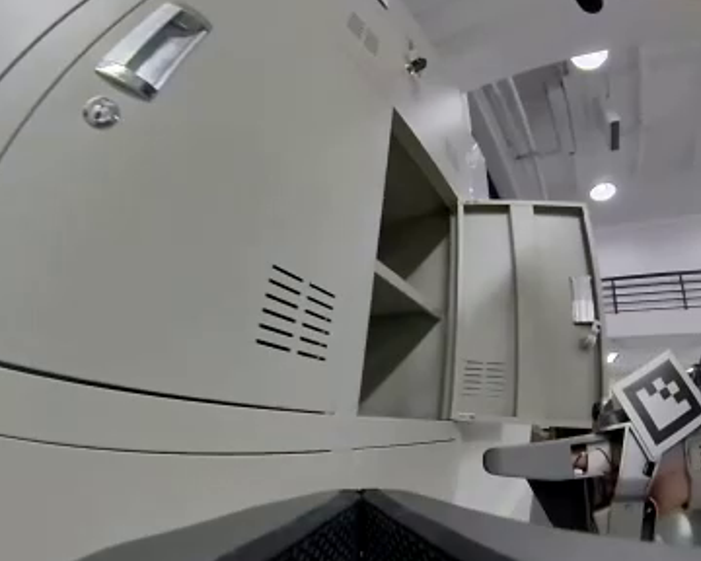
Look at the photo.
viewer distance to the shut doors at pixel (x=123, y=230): 13.9 cm
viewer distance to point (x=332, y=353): 24.1 cm
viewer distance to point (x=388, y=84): 42.6 cm
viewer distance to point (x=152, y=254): 14.9 cm
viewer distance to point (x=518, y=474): 19.0 cm
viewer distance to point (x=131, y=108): 14.9 cm
